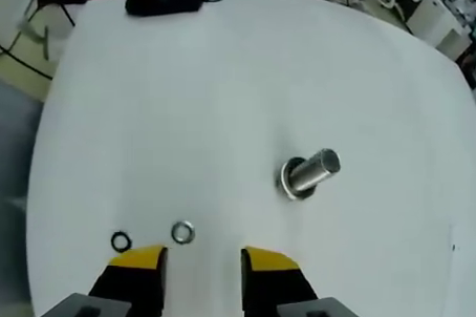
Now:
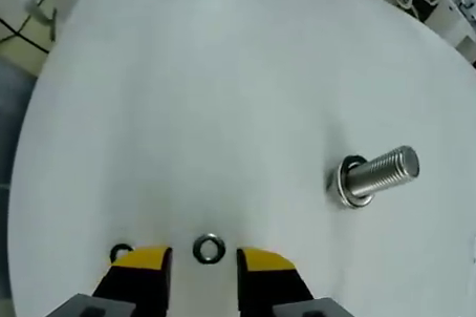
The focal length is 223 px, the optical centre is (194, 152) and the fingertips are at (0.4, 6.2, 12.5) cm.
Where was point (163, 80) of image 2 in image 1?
[145, 105]
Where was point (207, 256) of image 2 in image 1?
[180, 237]
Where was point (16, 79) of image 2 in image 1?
[23, 103]
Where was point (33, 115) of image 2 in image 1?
[43, 137]
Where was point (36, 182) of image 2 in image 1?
[49, 193]
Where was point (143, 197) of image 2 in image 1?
[134, 200]
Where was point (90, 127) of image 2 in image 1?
[91, 145]
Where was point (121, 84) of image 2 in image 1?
[113, 110]
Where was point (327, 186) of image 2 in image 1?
[276, 182]
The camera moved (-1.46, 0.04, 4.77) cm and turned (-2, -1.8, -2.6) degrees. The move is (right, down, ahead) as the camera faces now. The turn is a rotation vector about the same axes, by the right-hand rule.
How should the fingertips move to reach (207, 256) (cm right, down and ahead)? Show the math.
Match in image 1: (180, 237)
Lens distortion: too large to triangulate
Depth ≈ 12.1 cm
Right of the camera ≈ 0.7 cm
Down from the camera ≈ 6.1 cm
From the fingertips = (right, down, depth) − fingertips = (0.7, 6.1, 12.1) − (0.4, 6.2, 12.5) = (0.3, -0.1, -0.4) cm
Between the fingers? yes
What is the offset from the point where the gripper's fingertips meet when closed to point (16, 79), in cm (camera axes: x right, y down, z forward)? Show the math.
Match in image 1: (23, 103)
Lens distortion: too large to triangulate
Depth ≈ 15.8 cm
Right of the camera ≈ -17.6 cm
Down from the camera ≈ -7.3 cm
From the fingertips = (right, down, depth) − fingertips = (-17.6, -7.3, 15.8) − (0.4, 6.2, 12.5) = (-18.0, -13.5, 3.3) cm
Between the fingers? no
